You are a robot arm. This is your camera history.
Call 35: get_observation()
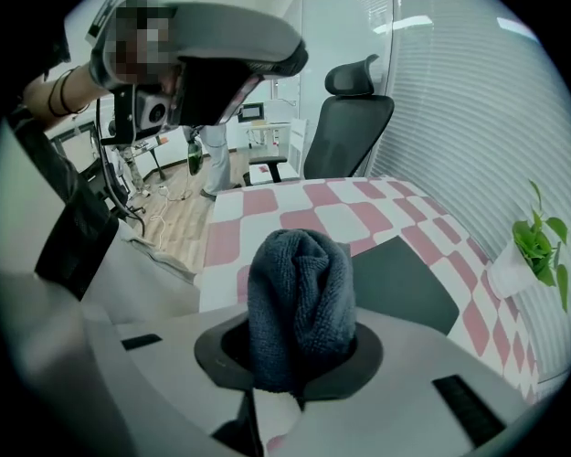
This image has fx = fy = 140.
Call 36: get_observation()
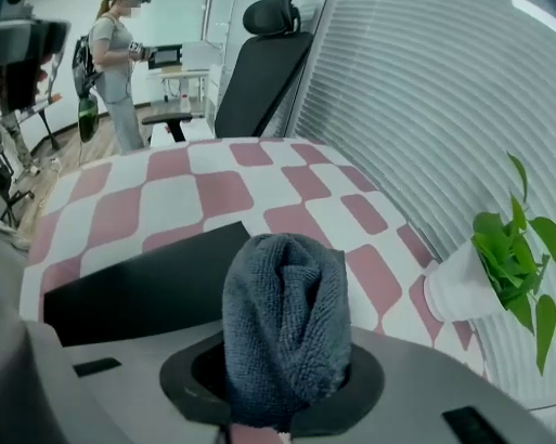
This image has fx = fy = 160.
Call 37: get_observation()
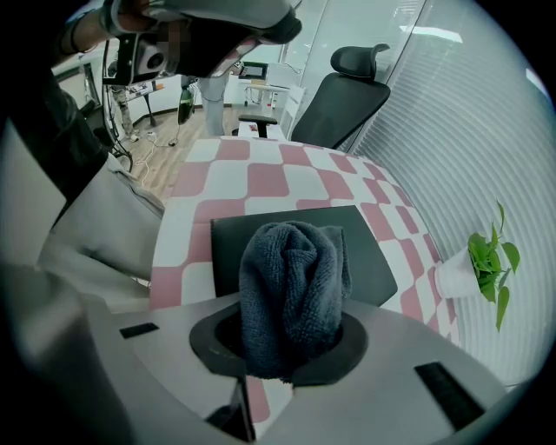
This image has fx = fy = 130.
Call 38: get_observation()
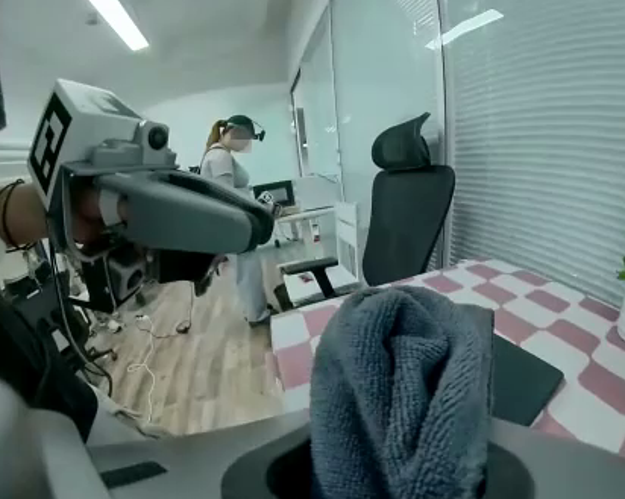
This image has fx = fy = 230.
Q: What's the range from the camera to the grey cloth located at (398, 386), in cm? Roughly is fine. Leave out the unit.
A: 6
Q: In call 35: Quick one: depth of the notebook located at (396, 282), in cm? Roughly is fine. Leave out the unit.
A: 13
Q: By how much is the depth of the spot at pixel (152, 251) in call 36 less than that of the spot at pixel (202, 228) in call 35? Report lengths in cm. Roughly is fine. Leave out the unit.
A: 117
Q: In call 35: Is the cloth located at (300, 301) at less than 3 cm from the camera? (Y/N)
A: N.
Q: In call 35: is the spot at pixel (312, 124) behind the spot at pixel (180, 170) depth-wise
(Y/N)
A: N.
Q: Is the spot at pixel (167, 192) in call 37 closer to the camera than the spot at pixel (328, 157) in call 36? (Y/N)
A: N.
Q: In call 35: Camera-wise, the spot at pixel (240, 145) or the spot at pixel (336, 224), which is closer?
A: spot at pixel (336, 224)
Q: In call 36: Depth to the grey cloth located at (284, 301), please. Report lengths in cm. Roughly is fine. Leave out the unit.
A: 6
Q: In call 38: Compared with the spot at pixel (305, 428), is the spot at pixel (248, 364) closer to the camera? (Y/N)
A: N.
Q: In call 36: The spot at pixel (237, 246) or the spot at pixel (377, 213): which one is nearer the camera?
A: spot at pixel (237, 246)
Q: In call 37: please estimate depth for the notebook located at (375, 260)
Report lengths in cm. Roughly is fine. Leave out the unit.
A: 16
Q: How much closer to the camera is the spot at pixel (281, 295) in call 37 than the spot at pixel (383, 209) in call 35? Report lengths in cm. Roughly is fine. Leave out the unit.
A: 18
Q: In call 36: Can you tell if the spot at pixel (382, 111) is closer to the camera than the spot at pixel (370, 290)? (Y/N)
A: N.
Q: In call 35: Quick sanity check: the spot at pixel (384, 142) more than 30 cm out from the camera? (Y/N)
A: Y.
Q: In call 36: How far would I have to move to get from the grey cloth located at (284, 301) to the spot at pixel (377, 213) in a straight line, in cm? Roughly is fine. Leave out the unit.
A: 27
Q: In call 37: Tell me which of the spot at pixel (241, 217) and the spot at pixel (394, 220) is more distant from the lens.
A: spot at pixel (394, 220)
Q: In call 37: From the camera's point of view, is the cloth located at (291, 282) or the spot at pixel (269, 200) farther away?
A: spot at pixel (269, 200)
